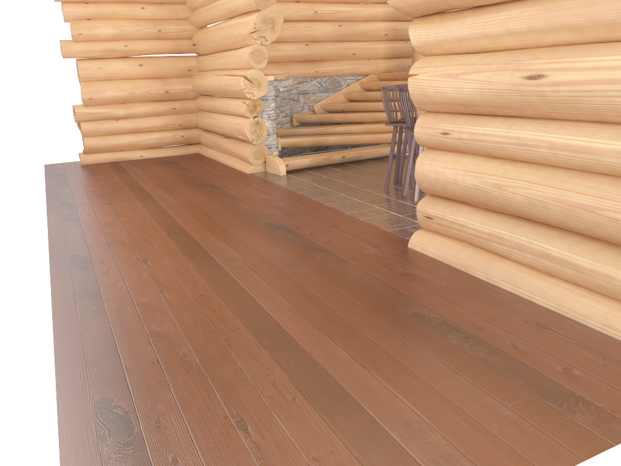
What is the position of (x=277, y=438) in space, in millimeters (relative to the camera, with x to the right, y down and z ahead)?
(-147, 912, 2389)

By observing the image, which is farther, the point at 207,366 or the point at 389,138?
the point at 389,138

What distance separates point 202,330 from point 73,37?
8.49 metres

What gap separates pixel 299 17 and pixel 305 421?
8678 mm

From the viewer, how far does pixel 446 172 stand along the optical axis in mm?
4300

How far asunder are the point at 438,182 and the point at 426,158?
27cm

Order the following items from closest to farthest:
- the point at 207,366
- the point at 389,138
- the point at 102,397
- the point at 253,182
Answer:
the point at 102,397 < the point at 207,366 < the point at 253,182 < the point at 389,138

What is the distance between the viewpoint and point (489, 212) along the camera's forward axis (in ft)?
13.5

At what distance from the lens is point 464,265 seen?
165 inches

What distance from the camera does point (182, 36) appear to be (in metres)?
10.7

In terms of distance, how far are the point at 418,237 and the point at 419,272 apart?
598mm

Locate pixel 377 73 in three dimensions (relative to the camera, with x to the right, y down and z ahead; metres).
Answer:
(1.34, -3.19, 10.73)

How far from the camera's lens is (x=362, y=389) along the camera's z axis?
8.92ft

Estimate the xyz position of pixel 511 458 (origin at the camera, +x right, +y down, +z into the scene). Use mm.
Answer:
(822, 922, 2200)

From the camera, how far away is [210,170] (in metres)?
9.25

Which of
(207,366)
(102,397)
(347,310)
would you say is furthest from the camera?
(347,310)

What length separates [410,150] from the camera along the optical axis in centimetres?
654

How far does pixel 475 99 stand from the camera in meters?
3.88

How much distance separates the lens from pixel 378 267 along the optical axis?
172 inches

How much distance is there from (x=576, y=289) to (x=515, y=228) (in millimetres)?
603

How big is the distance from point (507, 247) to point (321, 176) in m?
4.63

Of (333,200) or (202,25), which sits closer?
(333,200)

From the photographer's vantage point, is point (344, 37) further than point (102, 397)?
Yes
